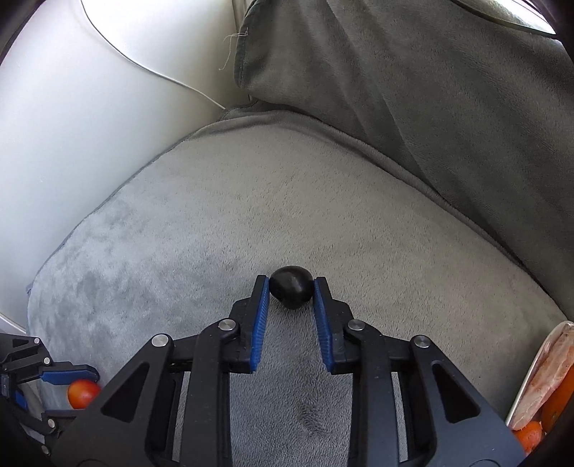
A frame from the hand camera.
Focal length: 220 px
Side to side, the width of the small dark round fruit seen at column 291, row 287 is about 2.5 centimeters.
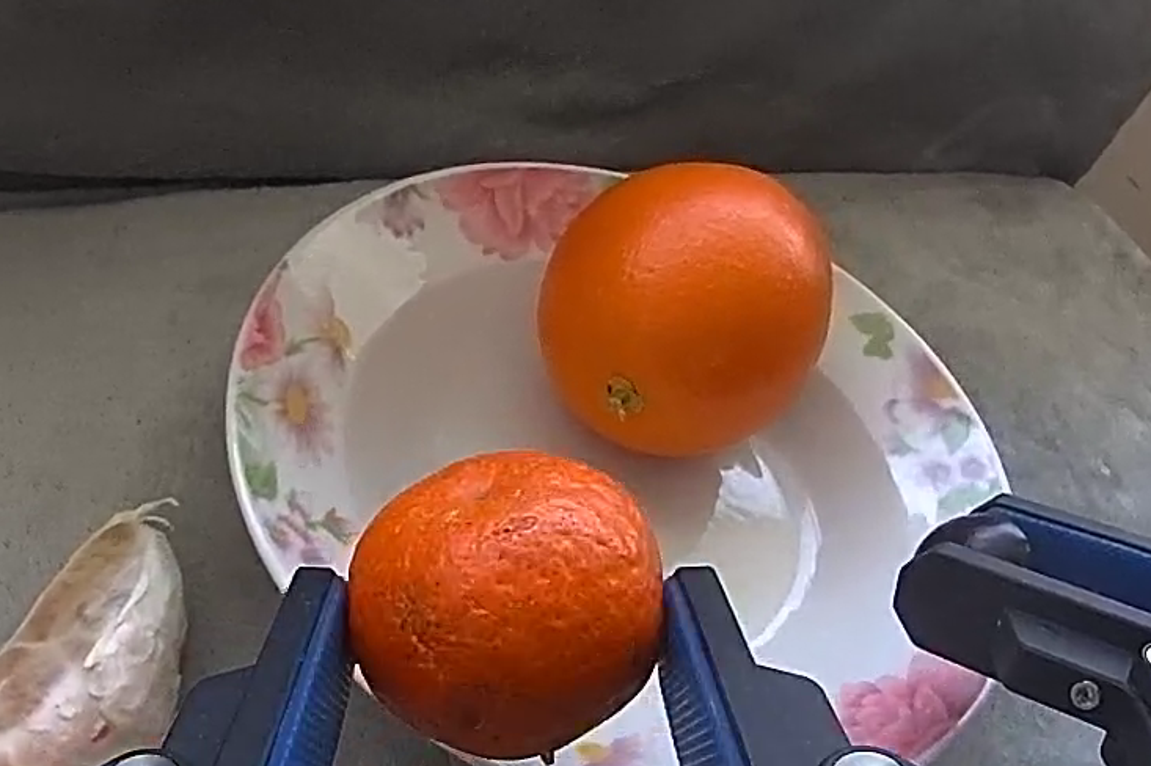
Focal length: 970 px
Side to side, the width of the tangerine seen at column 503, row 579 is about 3.7 centimeters.
